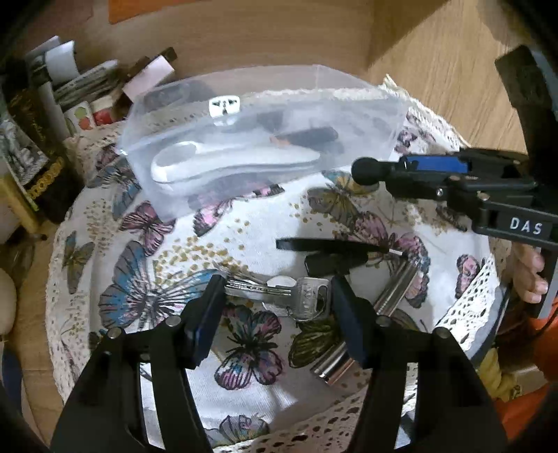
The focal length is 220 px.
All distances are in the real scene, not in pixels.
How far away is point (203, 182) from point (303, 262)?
90 mm

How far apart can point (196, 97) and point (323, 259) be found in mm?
250

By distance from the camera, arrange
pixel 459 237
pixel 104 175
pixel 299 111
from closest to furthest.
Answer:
pixel 299 111
pixel 459 237
pixel 104 175

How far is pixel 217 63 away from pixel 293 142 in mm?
274

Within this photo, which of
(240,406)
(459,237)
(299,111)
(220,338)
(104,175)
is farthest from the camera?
(104,175)

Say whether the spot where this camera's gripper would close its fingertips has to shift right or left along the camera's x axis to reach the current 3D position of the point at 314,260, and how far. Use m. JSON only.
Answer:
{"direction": "right", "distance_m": 0.023}

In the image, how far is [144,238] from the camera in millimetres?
142

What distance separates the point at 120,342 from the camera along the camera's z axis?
55 millimetres

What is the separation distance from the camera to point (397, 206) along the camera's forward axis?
6.99 inches

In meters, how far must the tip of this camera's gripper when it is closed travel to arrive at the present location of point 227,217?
0.062

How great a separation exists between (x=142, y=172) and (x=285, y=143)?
0.104 metres

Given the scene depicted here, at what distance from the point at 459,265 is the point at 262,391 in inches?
7.23

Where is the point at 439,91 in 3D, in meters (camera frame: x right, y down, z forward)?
(0.302, -0.251, 0.258)

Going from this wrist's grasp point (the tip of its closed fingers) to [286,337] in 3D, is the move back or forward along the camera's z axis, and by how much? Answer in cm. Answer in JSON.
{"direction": "back", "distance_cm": 2.2}

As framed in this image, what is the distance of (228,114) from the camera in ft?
0.369

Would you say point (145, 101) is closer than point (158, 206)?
No

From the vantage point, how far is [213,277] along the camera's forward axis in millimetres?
111

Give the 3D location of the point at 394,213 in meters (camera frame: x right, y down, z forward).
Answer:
(0.103, -0.010, 0.171)

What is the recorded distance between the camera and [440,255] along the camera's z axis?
5.69 inches

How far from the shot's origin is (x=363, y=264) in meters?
0.139

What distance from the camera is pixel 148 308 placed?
0.111m

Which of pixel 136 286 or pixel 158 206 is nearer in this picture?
pixel 136 286

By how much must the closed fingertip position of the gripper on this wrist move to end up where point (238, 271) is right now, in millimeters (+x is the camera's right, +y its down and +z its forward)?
(-26, -5, 3)

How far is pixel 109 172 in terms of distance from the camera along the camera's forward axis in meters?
0.179

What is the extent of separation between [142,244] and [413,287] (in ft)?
0.665

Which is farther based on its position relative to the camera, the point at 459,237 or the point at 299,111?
the point at 459,237

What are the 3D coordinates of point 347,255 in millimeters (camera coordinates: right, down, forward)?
(46, 21, 140)
